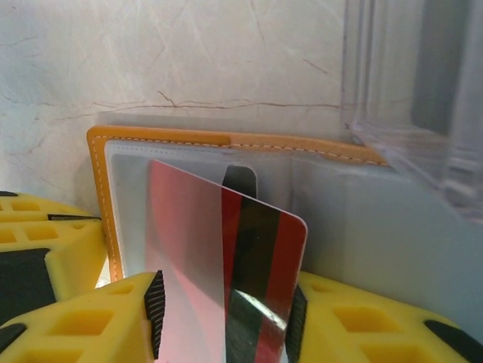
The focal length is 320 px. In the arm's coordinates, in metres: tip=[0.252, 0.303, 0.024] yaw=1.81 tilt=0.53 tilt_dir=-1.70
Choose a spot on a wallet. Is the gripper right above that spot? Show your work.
Wallet: at (381, 239)
Where the gripper would land: (221, 288)
Offset right in the image ≈ 0.038 m
Offset up in the image ≈ 0.018 m
Image right, in the arm's axes = (cos(yaw), sin(yaw)) = (cos(1.81), sin(1.81)) = (-0.237, 0.972)
Image up, in the arm's axes = (-sin(yaw), cos(yaw)) = (-0.972, -0.237)
Move = offset right × image right + offset up × image up = 0.038 × (-0.237, 0.972) + 0.018 × (-0.972, -0.237) = (-0.027, 0.033) m
Target = tip + move = (0.252, 0.303) + (-0.027, 0.033) = (0.225, 0.336) m
Length of the move = √((-0.027)² + 0.033²) = 0.043 m
Lined up (within 0.02 m)? 0.043 ≥ 0.02, so no
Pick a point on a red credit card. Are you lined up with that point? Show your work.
Red credit card: at (226, 250)
Where the gripper would land: (221, 288)
Offset right in the image ≈ 0.001 m
Offset up in the image ≈ 0.013 m
Image right, in the arm's axes = (cos(yaw), sin(yaw)) = (cos(1.81), sin(1.81)) = (-0.237, 0.972)
Image up, in the arm's axes = (-sin(yaw), cos(yaw)) = (-0.972, -0.237)
Move = offset right × image right + offset up × image up = 0.001 × (-0.237, 0.972) + 0.013 × (-0.972, -0.237) = (-0.013, -0.002) m
Target = tip + move = (0.252, 0.303) + (-0.013, -0.002) = (0.239, 0.301) m
Length of the move = √((-0.013)² + (-0.002)²) = 0.013 m
Lined up (within 0.02 m)? 0.013 < 0.02, so yes
